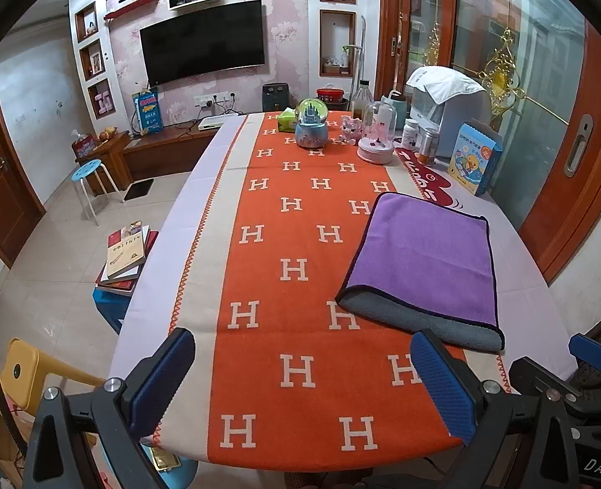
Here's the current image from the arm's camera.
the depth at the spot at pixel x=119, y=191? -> Around 2.063 metres.
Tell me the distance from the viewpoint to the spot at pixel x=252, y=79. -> Around 1.946 metres.
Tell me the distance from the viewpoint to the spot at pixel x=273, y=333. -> Around 0.355 metres.
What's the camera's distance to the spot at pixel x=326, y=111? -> Around 0.698 metres.
